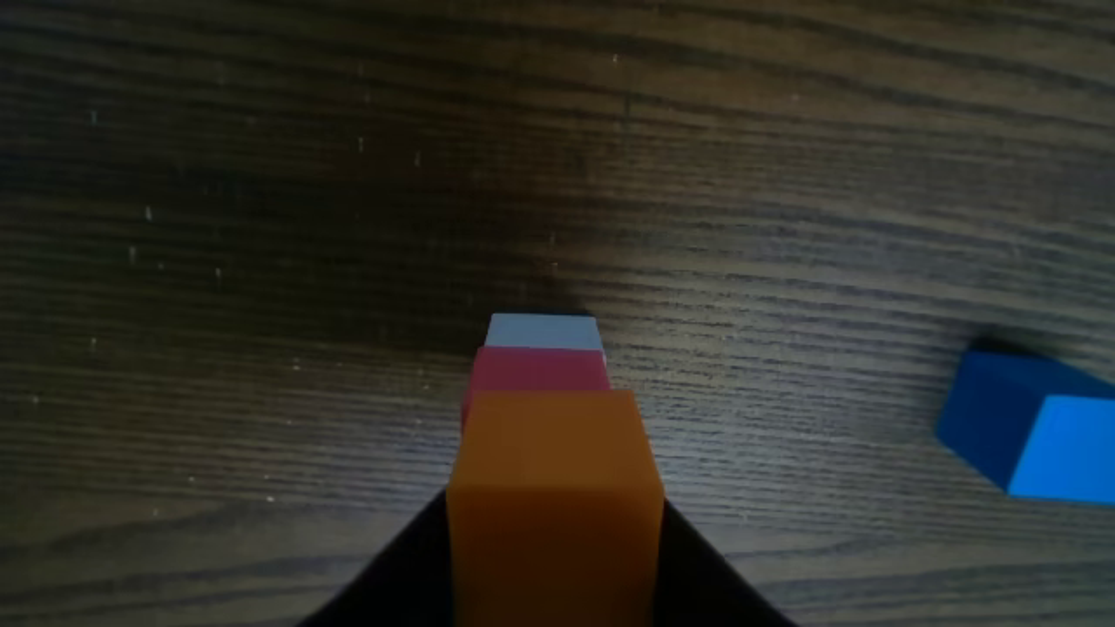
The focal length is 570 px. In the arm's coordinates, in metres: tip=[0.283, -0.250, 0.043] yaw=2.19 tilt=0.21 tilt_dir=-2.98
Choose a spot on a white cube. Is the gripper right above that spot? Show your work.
White cube: at (542, 331)
Spot straight below the gripper: (546, 523)
Offset right in the picture ≈ 0.001 m
Offset up in the picture ≈ 0.022 m
Picture right, in the arm's axes = (cos(yaw), sin(yaw)) = (cos(2.19), sin(2.19)) = (-0.580, 0.814)
Picture up, in the arm's axes = (-sin(yaw), cos(yaw)) = (-0.814, -0.580)
Move = offset right × picture right + offset up × picture up = 0.001 × (-0.580, 0.814) + 0.022 × (-0.814, -0.580) = (-0.018, -0.012) m
Target = tip + move = (0.283, -0.250) + (-0.018, -0.012) = (0.265, -0.262) m
Distance to move = √((-0.018)² + (-0.012)²) = 0.022 m
Lined up (within 0.02 m)? 0.022 ≥ 0.02, so no
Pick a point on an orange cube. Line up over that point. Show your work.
Orange cube: at (556, 505)
Spot straight below the gripper: (546, 523)
Offset right in the picture ≈ 0.001 m
Offset up in the picture ≈ 0.019 m
Picture right, in the arm's axes = (cos(yaw), sin(yaw)) = (cos(2.19), sin(2.19)) = (-0.580, 0.814)
Picture up, in the arm's axes = (-sin(yaw), cos(yaw)) = (-0.814, -0.580)
Move = offset right × picture right + offset up × picture up = 0.001 × (-0.580, 0.814) + 0.019 × (-0.814, -0.580) = (-0.016, -0.010) m
Target = tip + move = (0.283, -0.250) + (-0.016, -0.010) = (0.267, -0.260) m
Distance to move = √((-0.016)² + (-0.010)²) = 0.019 m
Lined up before the move (within 0.02 m)? 0.019 < 0.02, so yes
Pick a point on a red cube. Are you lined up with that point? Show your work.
Red cube: at (542, 370)
Spot straight below the gripper: (546, 523)
Offset right in the picture ≈ 0.000 m
Offset up in the picture ≈ 0.023 m
Picture right, in the arm's axes = (cos(yaw), sin(yaw)) = (cos(2.19), sin(2.19)) = (-0.580, 0.814)
Picture up, in the arm's axes = (-sin(yaw), cos(yaw)) = (-0.814, -0.580)
Move = offset right × picture right + offset up × picture up = 0.000 × (-0.580, 0.814) + 0.023 × (-0.814, -0.580) = (-0.019, -0.013) m
Target = tip + move = (0.283, -0.250) + (-0.019, -0.013) = (0.264, -0.263) m
Distance to move = √((-0.019)² + (-0.013)²) = 0.023 m
Lined up (within 0.02 m)? 0.023 ≥ 0.02, so no
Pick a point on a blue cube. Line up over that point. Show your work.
Blue cube: at (1032, 424)
Spot straight below the gripper: (546, 523)
Offset right in the picture ≈ 0.109 m
Offset up in the picture ≈ 0.002 m
Picture right, in the arm's axes = (cos(yaw), sin(yaw)) = (cos(2.19), sin(2.19)) = (-0.580, 0.814)
Picture up, in the arm's axes = (-sin(yaw), cos(yaw)) = (-0.814, -0.580)
Move = offset right × picture right + offset up × picture up = 0.109 × (-0.580, 0.814) + 0.002 × (-0.814, -0.580) = (-0.065, 0.088) m
Target = tip + move = (0.283, -0.250) + (-0.065, 0.088) = (0.218, -0.162) m
Distance to move = √((-0.065)² + 0.088²) = 0.109 m
Lined up before the move (within 0.02 m)? 0.109 ≥ 0.02, so no
